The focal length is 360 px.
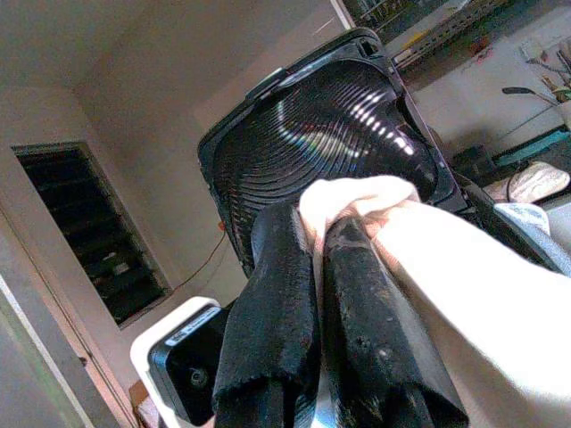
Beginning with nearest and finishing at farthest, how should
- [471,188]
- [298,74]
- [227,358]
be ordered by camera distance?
[227,358], [471,188], [298,74]

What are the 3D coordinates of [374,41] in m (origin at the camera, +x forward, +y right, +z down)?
(0.660, 0.162, -0.309)

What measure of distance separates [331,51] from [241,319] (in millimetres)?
733

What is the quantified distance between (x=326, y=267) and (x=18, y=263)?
2.372ft

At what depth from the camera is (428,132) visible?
0.595 metres

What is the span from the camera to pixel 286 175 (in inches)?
29.41

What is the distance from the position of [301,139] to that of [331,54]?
0.174 m

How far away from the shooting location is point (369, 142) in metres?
0.637

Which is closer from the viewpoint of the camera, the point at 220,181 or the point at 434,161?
the point at 434,161

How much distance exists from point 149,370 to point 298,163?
23.91 inches

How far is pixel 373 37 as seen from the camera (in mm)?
663

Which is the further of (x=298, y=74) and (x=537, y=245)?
(x=298, y=74)

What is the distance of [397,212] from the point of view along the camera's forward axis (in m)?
0.096

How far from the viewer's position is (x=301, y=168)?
727mm

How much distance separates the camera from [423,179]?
1.976 ft

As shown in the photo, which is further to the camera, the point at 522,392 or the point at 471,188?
the point at 471,188

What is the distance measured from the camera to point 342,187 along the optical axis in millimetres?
92

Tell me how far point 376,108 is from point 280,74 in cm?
24.9

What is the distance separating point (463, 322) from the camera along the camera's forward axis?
7.2cm

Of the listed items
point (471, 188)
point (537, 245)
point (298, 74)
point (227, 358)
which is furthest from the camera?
point (298, 74)

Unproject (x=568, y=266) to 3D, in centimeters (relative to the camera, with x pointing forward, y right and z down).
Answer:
(35.0, 27.5, 5.5)

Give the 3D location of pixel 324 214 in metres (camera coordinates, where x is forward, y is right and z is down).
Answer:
(0.084, 0.009, 0.001)

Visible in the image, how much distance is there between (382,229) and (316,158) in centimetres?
62.5
